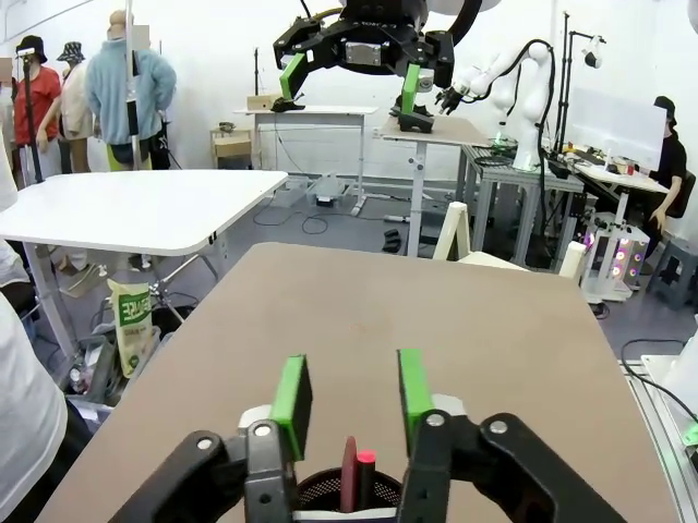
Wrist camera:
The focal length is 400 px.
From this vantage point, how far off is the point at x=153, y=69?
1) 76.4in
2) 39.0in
1) 76.4in

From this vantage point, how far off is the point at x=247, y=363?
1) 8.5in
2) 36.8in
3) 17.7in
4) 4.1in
3) 17.7in

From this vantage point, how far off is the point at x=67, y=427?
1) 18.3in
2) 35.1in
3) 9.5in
1) 18.3in

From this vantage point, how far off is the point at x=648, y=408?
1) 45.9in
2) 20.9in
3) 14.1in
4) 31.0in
2) 20.9in

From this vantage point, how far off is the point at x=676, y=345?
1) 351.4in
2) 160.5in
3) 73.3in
3) 73.3in

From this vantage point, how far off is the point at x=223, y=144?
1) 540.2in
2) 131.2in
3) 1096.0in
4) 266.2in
2) 131.2in

